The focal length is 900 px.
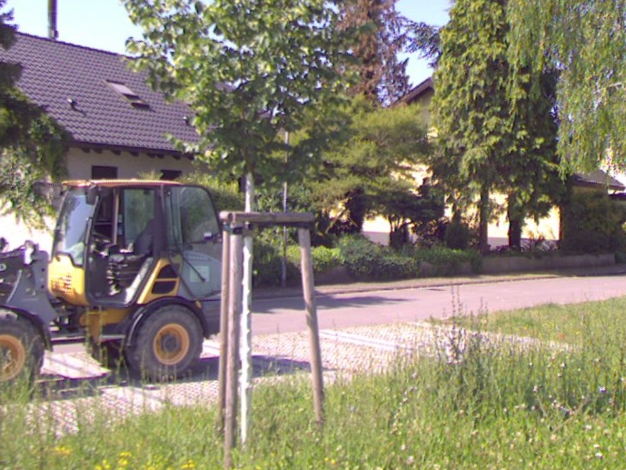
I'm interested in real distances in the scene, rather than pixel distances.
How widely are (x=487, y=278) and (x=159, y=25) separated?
73.7ft

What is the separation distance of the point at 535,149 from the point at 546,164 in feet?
1.97

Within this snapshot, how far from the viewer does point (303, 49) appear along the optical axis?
235 inches

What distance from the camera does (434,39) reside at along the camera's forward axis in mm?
34890

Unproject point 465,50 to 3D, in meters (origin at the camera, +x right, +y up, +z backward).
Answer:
(5.17, 5.99, -30.12)

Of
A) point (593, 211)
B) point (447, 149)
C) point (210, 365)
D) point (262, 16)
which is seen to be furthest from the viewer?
point (593, 211)

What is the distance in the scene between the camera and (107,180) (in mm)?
11379

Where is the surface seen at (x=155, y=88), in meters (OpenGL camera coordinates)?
(-1.12, 1.01, -6.49)

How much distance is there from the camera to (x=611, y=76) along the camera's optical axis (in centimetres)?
1838

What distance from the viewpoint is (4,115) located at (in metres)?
20.3

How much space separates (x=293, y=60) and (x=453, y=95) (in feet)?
81.6

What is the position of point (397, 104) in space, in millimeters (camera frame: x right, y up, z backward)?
(3108, 4612, -32741)

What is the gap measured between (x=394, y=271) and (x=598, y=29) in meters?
9.82

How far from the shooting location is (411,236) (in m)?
34.3

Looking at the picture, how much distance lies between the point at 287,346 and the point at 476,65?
58.0ft

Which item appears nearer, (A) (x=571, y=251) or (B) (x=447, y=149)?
(B) (x=447, y=149)

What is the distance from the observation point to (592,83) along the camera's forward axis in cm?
1995

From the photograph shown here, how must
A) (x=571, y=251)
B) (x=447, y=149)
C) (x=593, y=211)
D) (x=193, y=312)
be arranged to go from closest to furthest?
(x=193, y=312) → (x=447, y=149) → (x=571, y=251) → (x=593, y=211)

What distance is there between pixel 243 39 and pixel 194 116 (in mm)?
581

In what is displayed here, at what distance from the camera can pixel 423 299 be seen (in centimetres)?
2176

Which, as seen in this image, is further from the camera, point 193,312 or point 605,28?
point 605,28

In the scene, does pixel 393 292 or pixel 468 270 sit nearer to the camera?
pixel 393 292

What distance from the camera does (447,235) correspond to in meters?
29.5
